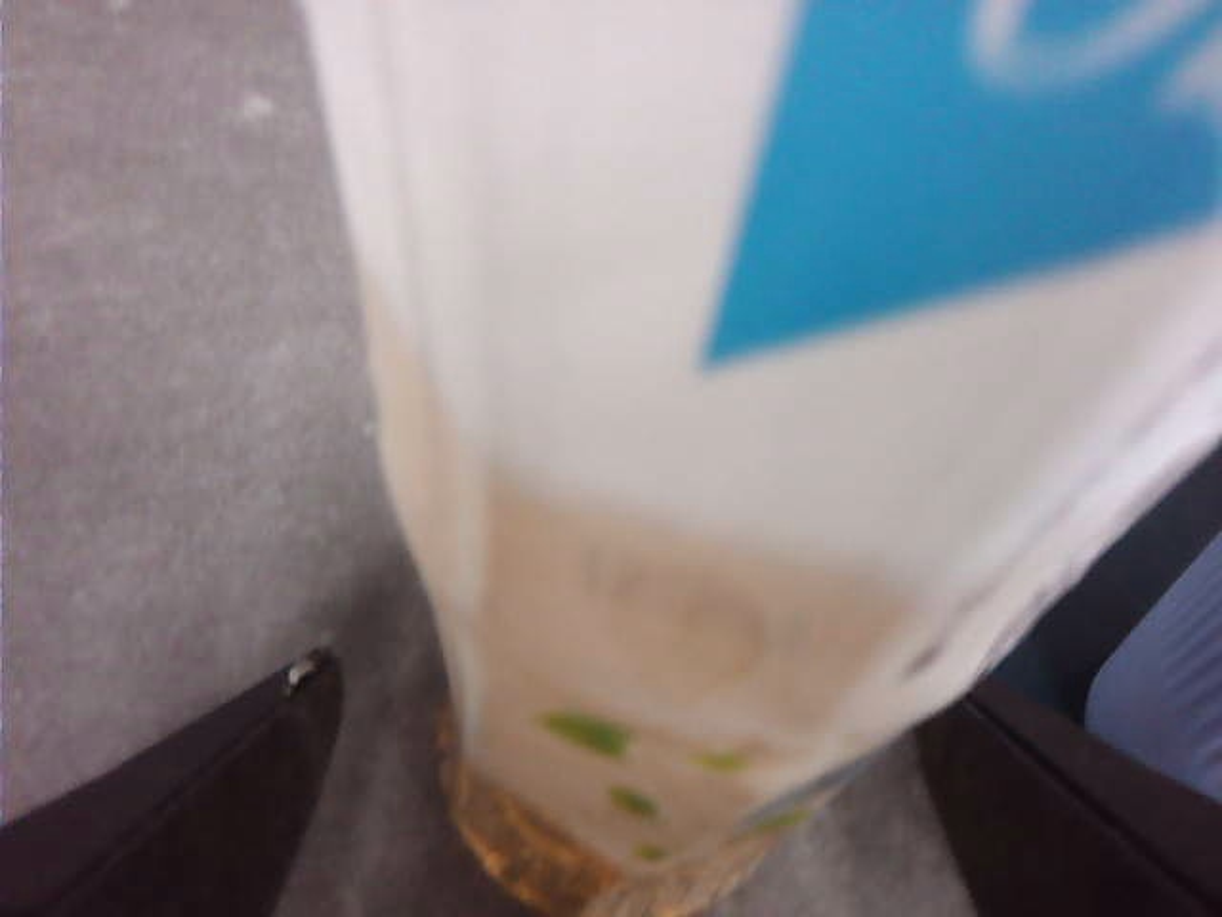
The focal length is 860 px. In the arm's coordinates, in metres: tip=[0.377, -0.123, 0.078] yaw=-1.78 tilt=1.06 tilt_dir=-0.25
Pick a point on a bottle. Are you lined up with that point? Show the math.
Bottle: pixel (631, 383)
Where the gripper would land if lowered straight down: (610, 799)
Offset right in the image ≈ -0.006 m, after correcting for the viewing angle (in raw pixels, the point is right of the landing spot)
Offset up in the image ≈ -0.020 m, after correcting for the viewing angle (in raw pixels, the point is above the landing spot)
Image right, in the arm's axes = (cos(yaw), sin(yaw)) = (cos(-1.78), sin(-1.78)) = (-0.208, -0.978)
Image up, in the arm's axes = (-sin(yaw), cos(yaw)) = (0.978, -0.208)
Move = offset right × image right + offset up × image up = -0.006 × (-0.208, -0.978) + (-0.020) × (0.978, -0.208) = (-0.018, 0.010) m
Goal = tip + move = (0.377, -0.123) + (-0.018, 0.010) = (0.359, -0.113) m
Distance to move = √((-0.018)² + 0.010²) = 0.021 m
Lined up (within 0.02 m)? 0.021 ≥ 0.02, so no
